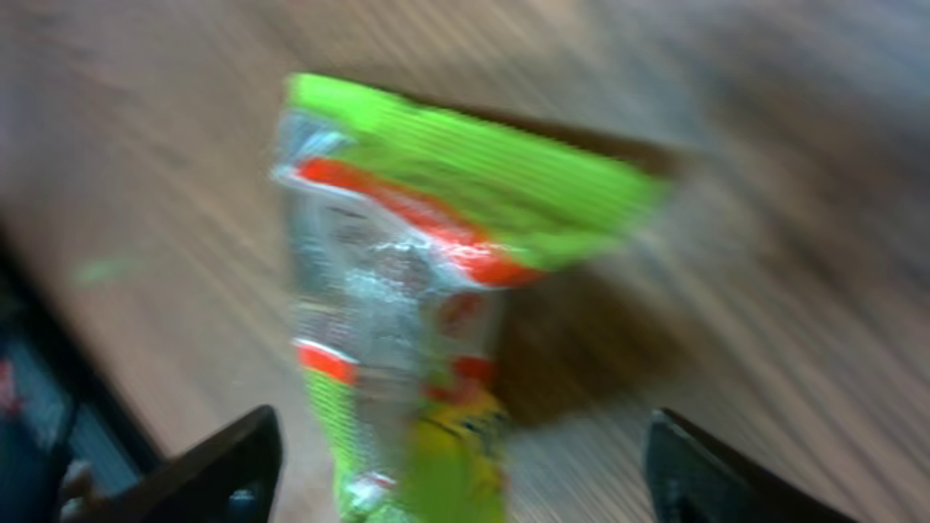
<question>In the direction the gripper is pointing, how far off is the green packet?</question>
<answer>5.5 cm</answer>
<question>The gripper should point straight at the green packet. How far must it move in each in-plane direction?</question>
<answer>0.4 cm left, 3.0 cm up</answer>
